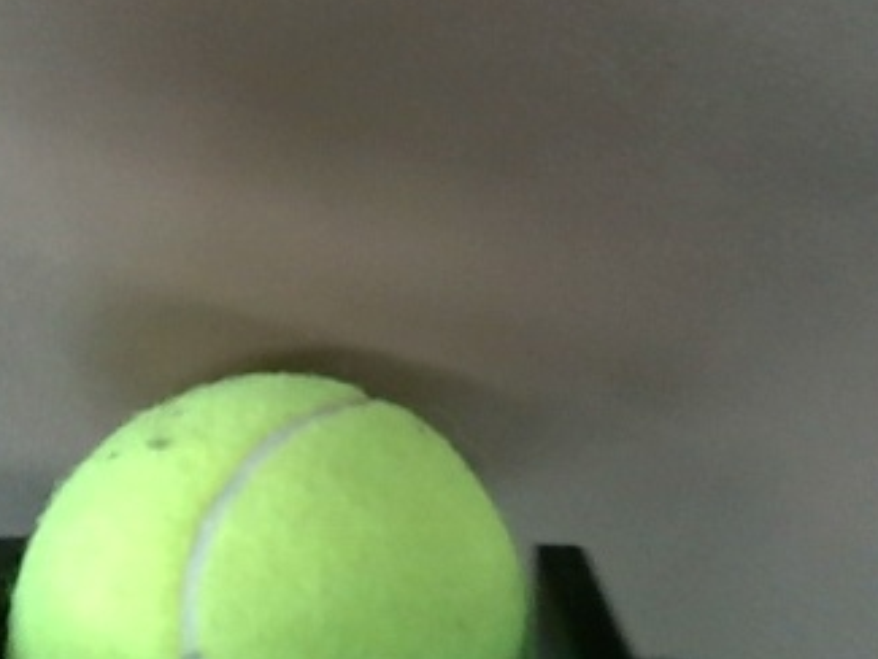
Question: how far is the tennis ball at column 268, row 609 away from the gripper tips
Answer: 2.2 in

